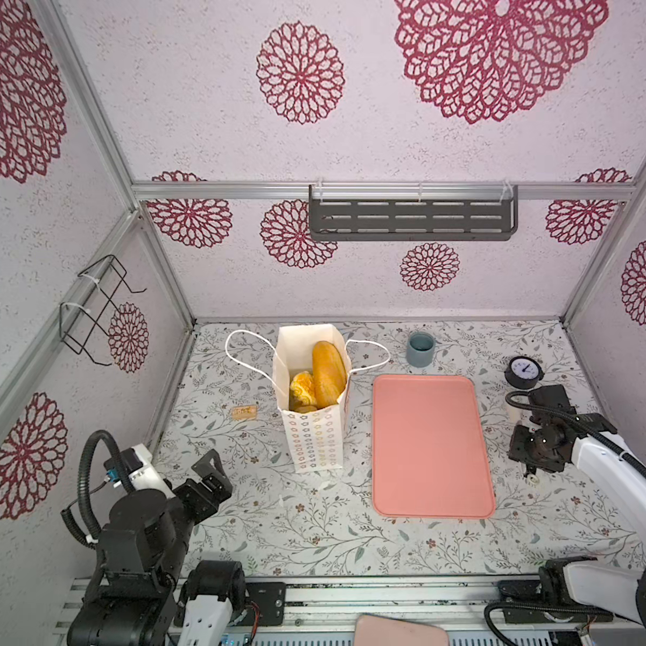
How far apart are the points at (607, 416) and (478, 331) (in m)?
0.412
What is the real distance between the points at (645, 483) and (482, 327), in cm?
77.7
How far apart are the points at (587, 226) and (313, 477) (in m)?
0.945
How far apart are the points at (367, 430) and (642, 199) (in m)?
0.860
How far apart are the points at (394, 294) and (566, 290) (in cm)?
51.5
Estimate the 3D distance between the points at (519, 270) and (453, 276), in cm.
18.7
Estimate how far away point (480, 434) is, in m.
0.980
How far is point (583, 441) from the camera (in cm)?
57.9
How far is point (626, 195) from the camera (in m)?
0.959
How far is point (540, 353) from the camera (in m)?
1.161
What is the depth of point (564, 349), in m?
1.176
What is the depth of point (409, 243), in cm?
109.6
